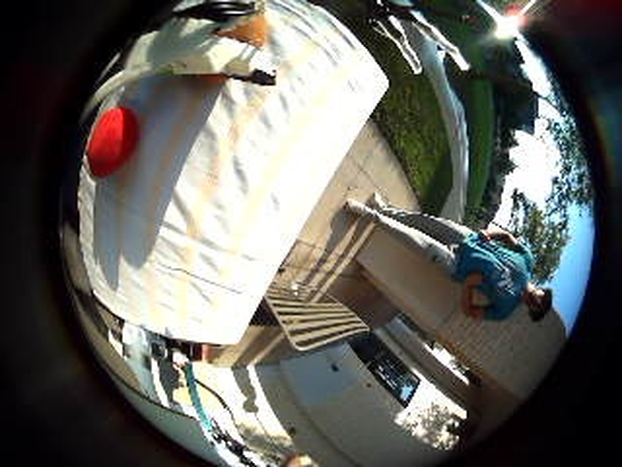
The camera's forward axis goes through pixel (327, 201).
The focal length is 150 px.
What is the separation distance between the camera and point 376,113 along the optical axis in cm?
103.8

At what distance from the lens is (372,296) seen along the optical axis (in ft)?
8.56

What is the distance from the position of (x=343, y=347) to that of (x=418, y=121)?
16.722ft

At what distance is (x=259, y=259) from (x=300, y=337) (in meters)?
0.30

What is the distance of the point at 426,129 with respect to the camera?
148.6 cm

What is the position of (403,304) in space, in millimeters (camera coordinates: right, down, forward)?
(821, 913, 1253)

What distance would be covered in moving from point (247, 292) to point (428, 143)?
2402 mm

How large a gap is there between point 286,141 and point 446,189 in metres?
3.73

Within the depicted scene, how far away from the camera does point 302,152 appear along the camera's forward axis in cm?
19.8

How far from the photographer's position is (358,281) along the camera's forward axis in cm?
203.1

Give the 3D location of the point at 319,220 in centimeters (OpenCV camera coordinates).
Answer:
(-4.0, 3.8, 123.7)

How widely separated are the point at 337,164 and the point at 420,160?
1.99 metres

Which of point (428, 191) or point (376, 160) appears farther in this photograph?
point (428, 191)

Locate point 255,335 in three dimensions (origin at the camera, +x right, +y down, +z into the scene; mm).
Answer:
(-929, 1604, 1485)

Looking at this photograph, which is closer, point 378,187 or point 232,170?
point 232,170

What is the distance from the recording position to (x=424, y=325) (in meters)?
1.00

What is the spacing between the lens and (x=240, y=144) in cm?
15.1

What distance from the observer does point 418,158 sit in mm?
1589

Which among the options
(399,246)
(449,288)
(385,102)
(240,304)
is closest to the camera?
(240,304)

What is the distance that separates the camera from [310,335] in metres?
0.36

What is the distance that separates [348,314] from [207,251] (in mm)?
720

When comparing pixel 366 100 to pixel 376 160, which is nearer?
pixel 366 100

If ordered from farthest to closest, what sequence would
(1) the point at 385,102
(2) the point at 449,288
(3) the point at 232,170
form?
(1) the point at 385,102 > (2) the point at 449,288 > (3) the point at 232,170
